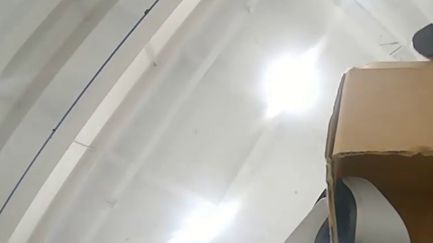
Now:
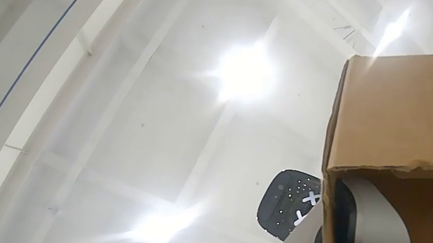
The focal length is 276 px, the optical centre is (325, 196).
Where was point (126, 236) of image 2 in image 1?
[172, 232]
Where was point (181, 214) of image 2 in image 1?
[223, 216]
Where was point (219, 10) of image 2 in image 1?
[273, 26]
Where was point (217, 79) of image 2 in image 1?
[266, 91]
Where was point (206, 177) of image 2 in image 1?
[248, 183]
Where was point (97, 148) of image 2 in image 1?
[154, 149]
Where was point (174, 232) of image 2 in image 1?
[215, 233]
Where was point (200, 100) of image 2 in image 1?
[249, 110]
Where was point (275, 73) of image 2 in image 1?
[321, 86]
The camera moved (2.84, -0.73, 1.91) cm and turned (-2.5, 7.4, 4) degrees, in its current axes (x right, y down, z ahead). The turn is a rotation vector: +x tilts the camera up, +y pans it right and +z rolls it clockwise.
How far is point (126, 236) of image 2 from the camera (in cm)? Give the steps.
Same point in image 1: (172, 232)
Lens distortion: too large to triangulate
Estimated depth ≈ 358.2 cm
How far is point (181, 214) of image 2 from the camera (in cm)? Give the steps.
Same point in image 1: (223, 216)
Lens distortion: too large to triangulate
Estimated depth ≈ 373.7 cm
